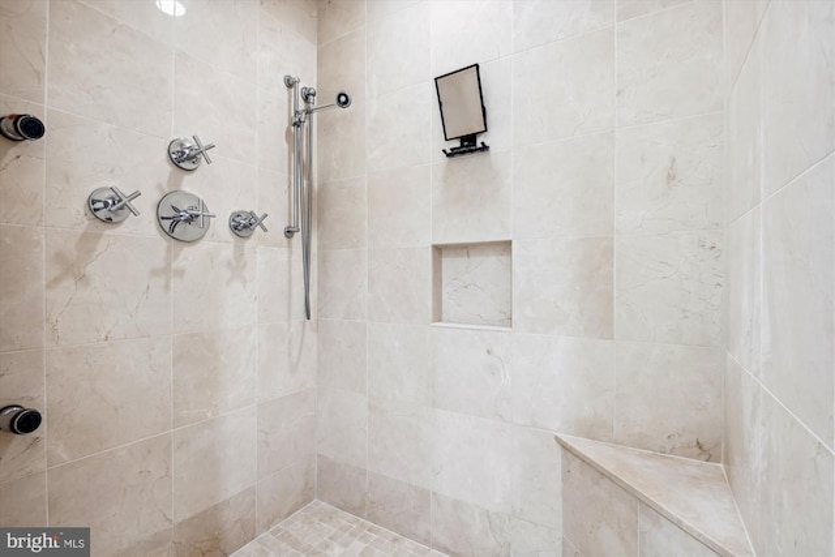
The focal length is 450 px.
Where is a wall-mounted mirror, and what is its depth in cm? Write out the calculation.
Pixel: (462, 108)
Edge pixels: (458, 69), (466, 153)
Apparent size = √((466 - 458)² + (153 - 69)²) = 84 px
Physical size ≈ 26.7 cm
Distance from the camera = focal length · physical size / apparent size = 450 · 26.7 / 84 = 143.0 cm
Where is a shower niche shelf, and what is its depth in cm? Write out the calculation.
Pixel: (472, 285)
Edge pixels: (469, 243), (475, 328)
Apparent size = √((475 - 469)² + (328 - 243)²) = 85 px
Physical size ≈ 29.3 cm
Distance from the camera = focal length · physical size / apparent size = 450 · 29.3 / 85 = 155.1 cm
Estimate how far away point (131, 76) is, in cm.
129.2
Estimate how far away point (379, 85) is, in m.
1.677
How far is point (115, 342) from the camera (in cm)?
126.4
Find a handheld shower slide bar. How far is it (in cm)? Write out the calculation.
Pixel: (300, 167)
Edge pixels: (298, 78), (308, 318)
Apparent size = √((308 - 298)² + (318 - 78)²) = 240 px
Physical size ≈ 91.2 cm
Distance from the camera = focal length · physical size / apparent size = 450 · 91.2 / 240 = 171.0 cm
